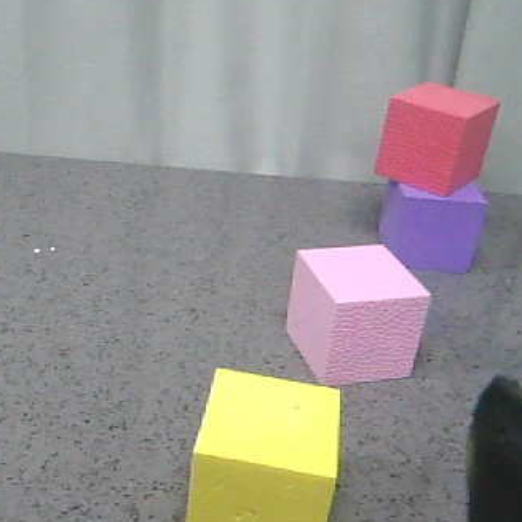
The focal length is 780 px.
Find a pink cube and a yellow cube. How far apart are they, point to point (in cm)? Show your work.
Pink cube: pixel (358, 305), depth ≈ 44.2 cm
Yellow cube: pixel (265, 452), depth ≈ 32.7 cm
Gap in the image plane ≈ 8.5 cm
Depth gap = 44.2 - 32.7 = 11.5 cm
Distance = √(gap in the image plane² + depth gap²) = √(8.5² + 11.5²) = 14.3 cm
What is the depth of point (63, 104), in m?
0.715
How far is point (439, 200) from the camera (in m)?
0.573
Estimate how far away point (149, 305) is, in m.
0.532
